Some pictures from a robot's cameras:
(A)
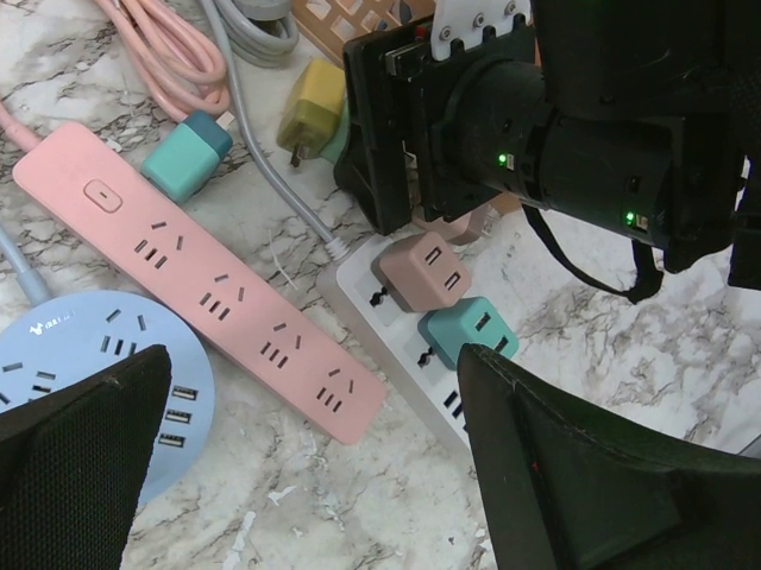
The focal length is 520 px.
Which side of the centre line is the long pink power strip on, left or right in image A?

Left.

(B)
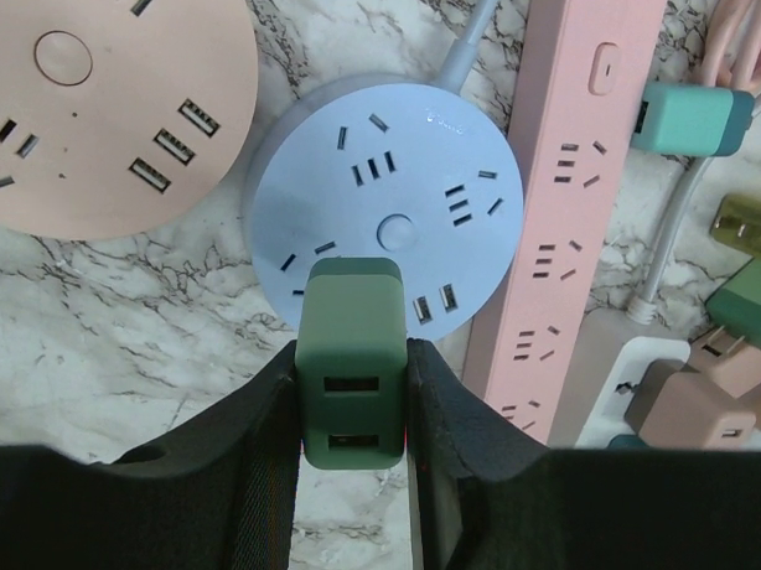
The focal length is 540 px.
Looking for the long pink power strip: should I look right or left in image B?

Right.

